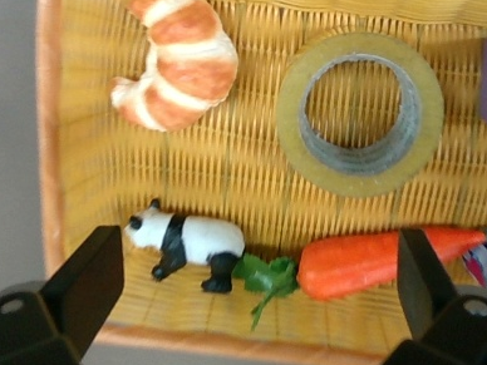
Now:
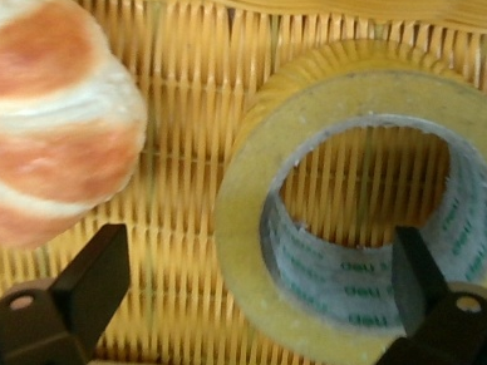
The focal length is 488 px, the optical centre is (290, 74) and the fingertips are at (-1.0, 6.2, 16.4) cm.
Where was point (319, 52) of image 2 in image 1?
[329, 32]
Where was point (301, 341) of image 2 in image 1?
[318, 178]
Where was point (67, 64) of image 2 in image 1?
[206, 29]
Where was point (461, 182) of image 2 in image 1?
[405, 102]
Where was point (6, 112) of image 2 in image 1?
[178, 50]
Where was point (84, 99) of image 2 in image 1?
[213, 47]
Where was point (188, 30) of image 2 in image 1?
[258, 20]
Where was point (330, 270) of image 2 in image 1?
[334, 153]
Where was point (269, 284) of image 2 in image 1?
[302, 144]
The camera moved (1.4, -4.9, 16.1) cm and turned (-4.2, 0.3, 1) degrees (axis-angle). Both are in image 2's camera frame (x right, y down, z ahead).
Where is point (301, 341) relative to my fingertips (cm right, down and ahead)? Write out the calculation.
Match in image 1: (318, 178)
Lens distortion: small
Corrected for the turn = (318, 178) rotated by (4.2, -0.3, -1) degrees = (317, 141)
Shift in y = 141 - 341 = -200 px
Pixels from centre = 141 - 74 = 67 px
Depth = (focal length * move down - pixels from centre * move ahead) / shift = (488 * (-4.9) - 67 * 16.1) / (-200) = (-2391.2 - 1078.7) / (-200) = -3469.9 / (-200) = 17.3 cm
Right of the camera = (x - centre x) * depth / focal length = (301 - 290) * 17.3 / 488 = 0.4 cm
Down from the camera = (y - centre y) * depth / focal length = (341 - 74) * 17.3 / 488 = 9.5 cm
Offset = (right, down, depth) - fingertips = (0.4, 9.5, 17.3) - (-1.0, 6.2, 16.4) = (1.4, 3.3, 0.9) cm
Would the fingertips close on that exact spot? no
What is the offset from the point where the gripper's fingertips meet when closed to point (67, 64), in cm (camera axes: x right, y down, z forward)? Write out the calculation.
Match in image 1: (206, 29)
Lens distortion: small
Corrected for the turn = (206, 29) rotated by (4.2, -0.3, -1) degrees = (201, -6)
Shift in x = 201 - 67 = 134 px
Pixels from centre = 201 - 290 = -89 px
Depth = (focal length * move right - pixels from centre * move ahead) / shift = (488 * 1.4 - (-89) * 16.1) / 134 = (683.2 - (-1432.9)) / 134 = 2116.1 / 134 = 15.8 cm
Right of the camera = (x - centre x) * depth / focal length = (67 - 290) * 15.8 / 488 = -7.2 cm
Down from the camera = (y - centre y) * depth / focal length = (64 - 74) * 15.8 / 488 = -0.3 cm
Offset = (right, down, depth) - fingertips = (-7.2, -0.3, 15.8) - (-1.0, 6.2, 16.4) = (-6.2, -6.5, -0.6) cm
Would the fingertips close on that exact spot? no
